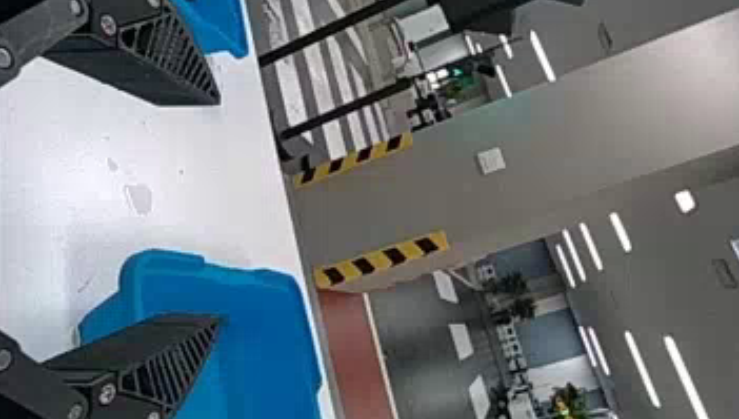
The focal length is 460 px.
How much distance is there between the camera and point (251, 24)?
3.144m

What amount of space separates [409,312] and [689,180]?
2.895 m

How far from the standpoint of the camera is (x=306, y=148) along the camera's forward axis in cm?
331.3

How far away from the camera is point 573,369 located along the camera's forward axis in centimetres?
1114.2

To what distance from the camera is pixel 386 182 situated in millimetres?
2648

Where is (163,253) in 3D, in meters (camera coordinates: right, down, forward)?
(-0.146, 0.031, 0.326)

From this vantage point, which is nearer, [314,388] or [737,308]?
[314,388]

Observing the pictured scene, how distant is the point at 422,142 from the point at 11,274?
96.13 inches

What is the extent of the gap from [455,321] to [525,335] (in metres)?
5.071

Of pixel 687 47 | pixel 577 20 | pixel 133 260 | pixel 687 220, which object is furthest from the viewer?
pixel 577 20

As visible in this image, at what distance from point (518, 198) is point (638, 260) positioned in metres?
4.344

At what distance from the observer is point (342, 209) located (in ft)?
8.854

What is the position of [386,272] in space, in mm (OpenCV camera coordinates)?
(100, 375, 2715)

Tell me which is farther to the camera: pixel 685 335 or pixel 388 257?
pixel 685 335

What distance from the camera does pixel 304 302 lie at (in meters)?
0.500

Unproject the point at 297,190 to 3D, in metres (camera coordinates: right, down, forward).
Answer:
(-0.440, -0.117, 2.827)

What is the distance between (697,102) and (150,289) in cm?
264.2

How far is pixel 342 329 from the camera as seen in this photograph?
117.67 inches

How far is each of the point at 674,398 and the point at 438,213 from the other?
6.049 metres

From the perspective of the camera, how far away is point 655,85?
7.516 ft

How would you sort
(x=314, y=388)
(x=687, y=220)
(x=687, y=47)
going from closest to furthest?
(x=314, y=388) → (x=687, y=47) → (x=687, y=220)

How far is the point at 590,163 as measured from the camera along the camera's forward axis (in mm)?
2303

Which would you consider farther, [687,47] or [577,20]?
[577,20]
